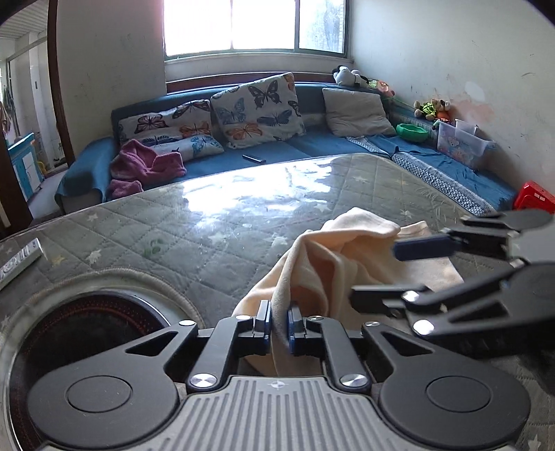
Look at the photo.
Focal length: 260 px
Prompt: What's the straight distance from the plain beige pillow at <357, 113> over to the crumpled magenta garment at <145, 166>? In metres, please. Just the number.
Response: 1.58

Prompt: The blue corner sofa at <305, 146> closer than the crumpled magenta garment at <145, 166>? Answer yes or no.
Response: no

Prompt: i need the depth for the pale peach fleece garment at <332, 263>
In metres, please. Just the number.
Response: 0.18

Prompt: Estimate how far from the lens the table at <214, 254> is. In metres, please. Just the number.
Response: 0.29

